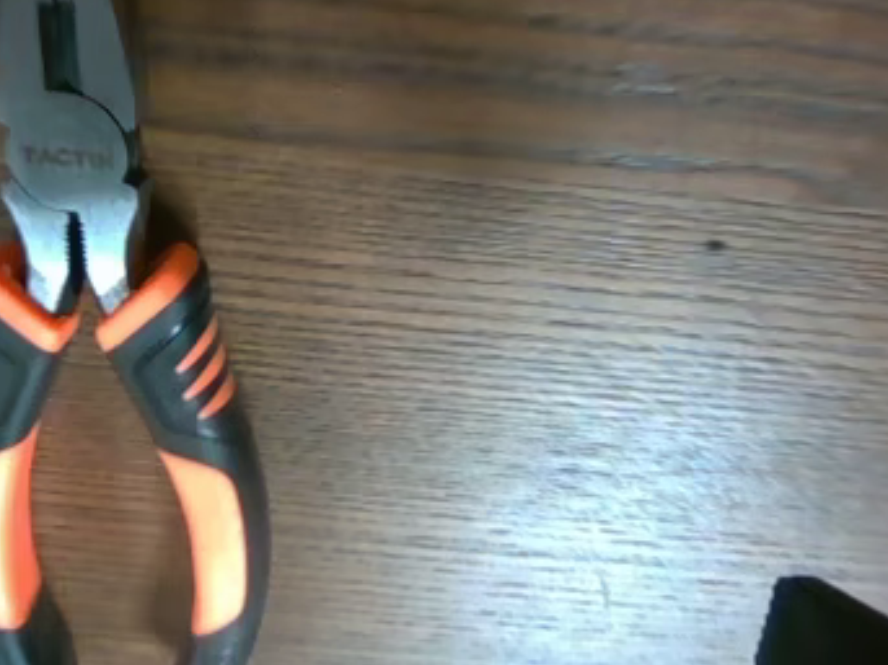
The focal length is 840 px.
Q: Which way should you move, and how far in each direction, so you point directly at the pliers in metres?
A: left by 0.038 metres, up by 0.053 metres
Q: Along the approach vector, what's the offset from the TCP to the pliers in metres?
A: 0.039 metres
